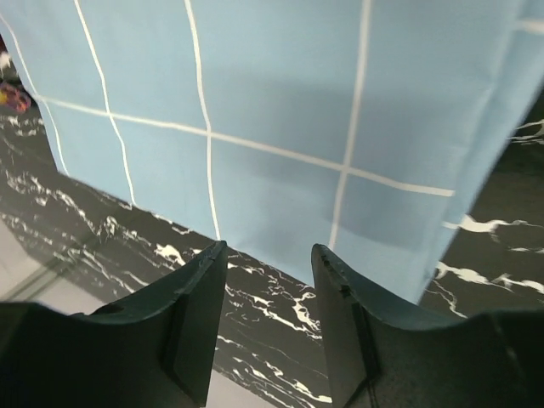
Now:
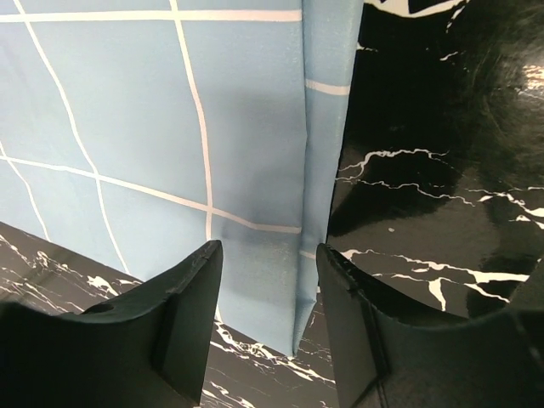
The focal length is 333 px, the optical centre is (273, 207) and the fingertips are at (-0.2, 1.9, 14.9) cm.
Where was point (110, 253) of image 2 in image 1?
[204, 216]
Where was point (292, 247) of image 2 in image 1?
[438, 211]
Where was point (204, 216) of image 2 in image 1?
[336, 176]
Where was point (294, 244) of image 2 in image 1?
[441, 207]
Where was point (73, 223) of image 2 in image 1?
[166, 183]
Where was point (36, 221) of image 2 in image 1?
[123, 180]
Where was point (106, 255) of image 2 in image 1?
[197, 218]
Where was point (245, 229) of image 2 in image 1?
[386, 189]
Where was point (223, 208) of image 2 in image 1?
[363, 168]
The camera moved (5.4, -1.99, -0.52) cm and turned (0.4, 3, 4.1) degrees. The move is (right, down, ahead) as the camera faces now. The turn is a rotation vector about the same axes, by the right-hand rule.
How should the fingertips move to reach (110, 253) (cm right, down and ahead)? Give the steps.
Match in image 1: (204, 216)
Lens distortion: small
Without the rotation = (204, 216) rotated by (-0.4, -3, -4.1) degrees = (187, 224)
Shift in x = 187 − 110 = 77 px
Pixels from centre = 187 − 273 = -86 px
Depth = (focal length × move right − pixels from centre × move ahead) / shift = (333 × 5.4 − (-86) × (-0.52)) / 77 = (1798.2 − 44.72) / 77 = 1753.48 / 77 = 22.8 cm
Right of the camera = (x − centre x) × depth / focal length = (110 − 273) × 22.8 / 333 = -11.2 cm
Down from the camera = (y − centre y) × depth / focal length = (253 − 207) × 22.8 / 333 = 3.1 cm
From the fingertips = (right, down, depth) − fingertips = (-11.2, 3.1, 22.8) − (-0.2, 1.9, 14.9) = (-11.0, 1.2, 7.9) cm
Would closing now pinch that exact spot? no
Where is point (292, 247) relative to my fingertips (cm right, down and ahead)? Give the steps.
Match in image 1: (438, 211)
Lens distortion: small
Without the rotation = (438, 211) rotated by (-0.4, -3, -4.1) degrees = (417, 202)
Shift in x = 417 − 292 = 125 px
Pixels from centre = 417 − 273 = 144 px
Depth = (focal length × move right − pixels from centre × move ahead) / shift = (333 × 5.4 − 144 × (-0.52)) / 125 = (1798.2 − (-74.88)) / 125 = 1873.08 / 125 = 15.0 cm
Right of the camera = (x − centre x) × depth / focal length = (292 − 273) × 15.0 / 333 = 0.9 cm
Down from the camera = (y − centre y) × depth / focal length = (247 − 207) × 15.0 / 333 = 1.8 cm
From the fingertips = (right, down, depth) − fingertips = (0.9, 1.8, 15.0) − (-0.2, 1.9, 14.9) = (1.1, -0.1, 0.1) cm
Would closing now pinch that exact spot? yes
